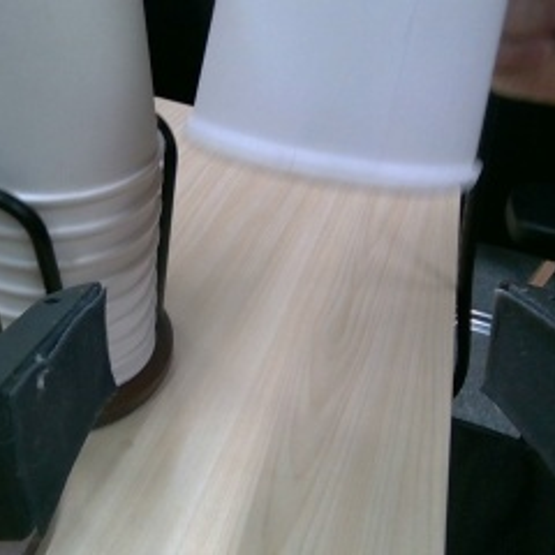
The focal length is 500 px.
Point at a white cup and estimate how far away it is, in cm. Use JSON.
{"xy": [345, 82], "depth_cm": 11.1}
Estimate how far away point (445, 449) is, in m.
0.26
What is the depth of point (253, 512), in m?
0.22
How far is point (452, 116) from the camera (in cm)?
11.6
